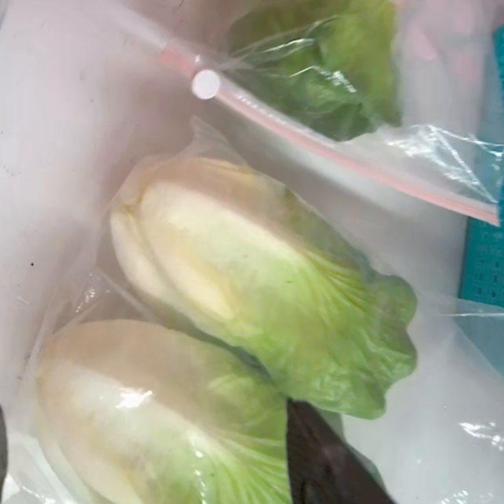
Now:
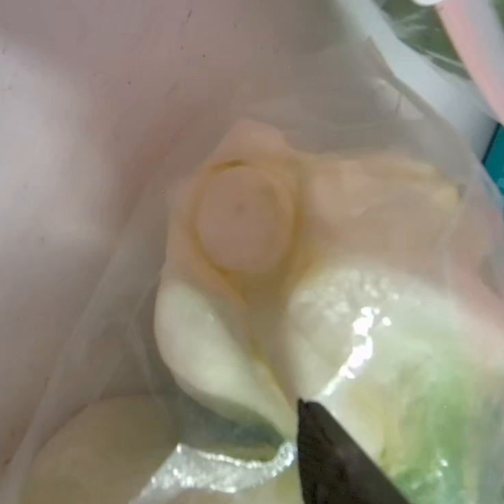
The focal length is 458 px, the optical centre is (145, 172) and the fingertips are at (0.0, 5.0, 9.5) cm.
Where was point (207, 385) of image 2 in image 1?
[147, 289]
